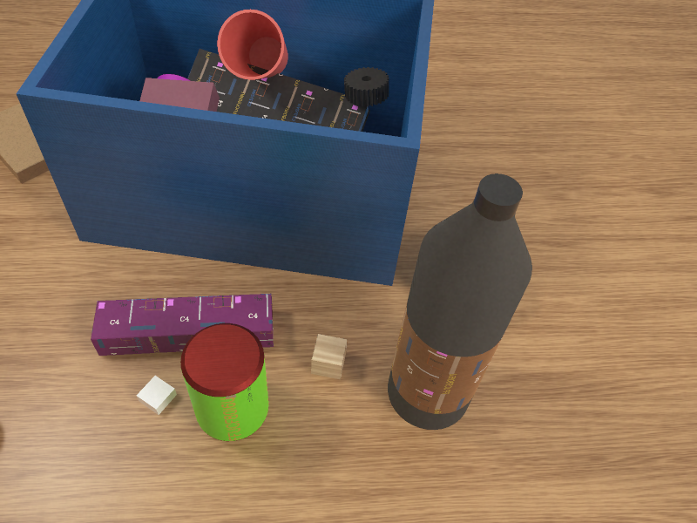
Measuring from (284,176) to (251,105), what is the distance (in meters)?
0.167

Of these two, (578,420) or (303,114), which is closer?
(578,420)

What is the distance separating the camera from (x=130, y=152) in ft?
2.130

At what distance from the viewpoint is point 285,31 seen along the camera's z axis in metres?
0.800

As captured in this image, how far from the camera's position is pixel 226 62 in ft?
2.284

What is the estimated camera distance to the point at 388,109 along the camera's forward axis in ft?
2.867

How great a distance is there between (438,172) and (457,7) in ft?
1.351

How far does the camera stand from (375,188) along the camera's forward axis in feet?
2.108

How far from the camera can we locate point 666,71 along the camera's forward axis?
105.9 centimetres

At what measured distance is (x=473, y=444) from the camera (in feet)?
2.159

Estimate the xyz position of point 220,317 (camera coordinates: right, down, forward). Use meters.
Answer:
(-0.135, 0.060, 0.688)

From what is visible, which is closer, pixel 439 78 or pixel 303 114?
pixel 303 114

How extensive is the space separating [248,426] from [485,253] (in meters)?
0.305

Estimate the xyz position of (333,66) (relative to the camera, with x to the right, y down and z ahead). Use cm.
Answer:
(-2.0, -24.9, 83.1)

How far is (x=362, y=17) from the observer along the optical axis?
771 mm

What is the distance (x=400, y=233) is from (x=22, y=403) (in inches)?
16.68

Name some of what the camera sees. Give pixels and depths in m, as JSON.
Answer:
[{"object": "bottle", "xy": [459, 306], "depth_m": 0.485}, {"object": "can", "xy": [226, 381], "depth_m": 0.564}, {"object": "block", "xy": [156, 395], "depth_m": 0.654}, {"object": "gear", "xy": [367, 86], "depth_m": 0.732}]
